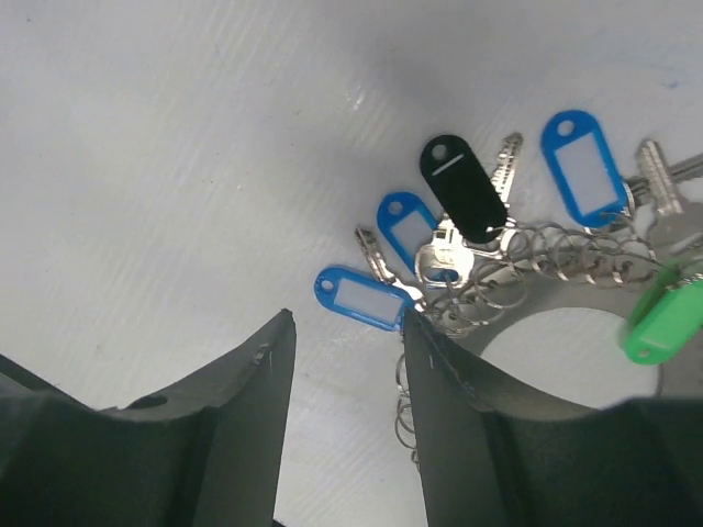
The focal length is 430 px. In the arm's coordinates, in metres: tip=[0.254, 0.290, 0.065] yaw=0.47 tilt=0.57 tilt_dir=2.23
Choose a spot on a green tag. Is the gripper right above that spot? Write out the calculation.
Green tag: at (672, 323)
Going straight down, the gripper lands at: (363, 272)
Offset right in the picture: about 0.131 m
Offset up in the picture: about -0.015 m
Picture right, in the arm's axes = (cos(yaw), sin(yaw)) = (cos(0.47), sin(0.47)) = (0.892, 0.453)
Picture up, in the arm's axes = (-sin(yaw), cos(yaw)) = (-0.453, 0.892)
Move = offset right * picture right + offset up * picture up = 0.131 * (0.892, 0.453) + (-0.015) * (-0.453, 0.892) = (0.124, 0.046) m
Target = tip + move = (0.254, 0.290) + (0.124, 0.046) = (0.378, 0.336) m
Distance to move = sqrt(0.124^2 + 0.046^2) = 0.132 m
Lined up (within 0.02 m)? 0.132 >= 0.02, so no
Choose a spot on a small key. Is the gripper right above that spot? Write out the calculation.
Small key: at (445, 253)
Going straight down, the gripper lands at: (363, 272)
Offset right in the picture: about 0.036 m
Offset up in the picture: about 0.011 m
Picture right, in the arm's axes = (cos(yaw), sin(yaw)) = (cos(0.47), sin(0.47)) = (0.892, 0.453)
Picture up, in the arm's axes = (-sin(yaw), cos(yaw)) = (-0.453, 0.892)
Move = offset right * picture right + offset up * picture up = 0.036 * (0.892, 0.453) + 0.011 * (-0.453, 0.892) = (0.027, 0.026) m
Target = tip + move = (0.254, 0.290) + (0.027, 0.026) = (0.281, 0.316) m
Distance to move = sqrt(0.027^2 + 0.026^2) = 0.037 m
Lined up (within 0.02 m)? 0.037 >= 0.02, so no
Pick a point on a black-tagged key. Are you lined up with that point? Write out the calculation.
Black-tagged key: at (450, 167)
Going straight down, the gripper lands at: (363, 272)
Offset right in the picture: about 0.036 m
Offset up in the picture: about 0.048 m
Picture right, in the arm's axes = (cos(yaw), sin(yaw)) = (cos(0.47), sin(0.47)) = (0.892, 0.453)
Picture up, in the arm's axes = (-sin(yaw), cos(yaw)) = (-0.453, 0.892)
Move = offset right * picture right + offset up * picture up = 0.036 * (0.892, 0.453) + 0.048 * (-0.453, 0.892) = (0.010, 0.059) m
Target = tip + move = (0.254, 0.290) + (0.010, 0.059) = (0.264, 0.349) m
Distance to move = sqrt(0.010^2 + 0.059^2) = 0.060 m
Lined up (within 0.02 m)? 0.060 >= 0.02, so no
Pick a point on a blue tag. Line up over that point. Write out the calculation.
Blue tag: at (575, 147)
Going straight down, the gripper lands at: (363, 272)
Offset right in the picture: about 0.083 m
Offset up in the picture: about 0.055 m
Picture right, in the arm's axes = (cos(yaw), sin(yaw)) = (cos(0.47), sin(0.47)) = (0.892, 0.453)
Picture up, in the arm's axes = (-sin(yaw), cos(yaw)) = (-0.453, 0.892)
Move = offset right * picture right + offset up * picture up = 0.083 * (0.892, 0.453) + 0.055 * (-0.453, 0.892) = (0.049, 0.087) m
Target = tip + move = (0.254, 0.290) + (0.049, 0.087) = (0.303, 0.377) m
Distance to move = sqrt(0.049^2 + 0.087^2) = 0.100 m
Lined up before moving (within 0.02 m)? 0.100 >= 0.02, so no
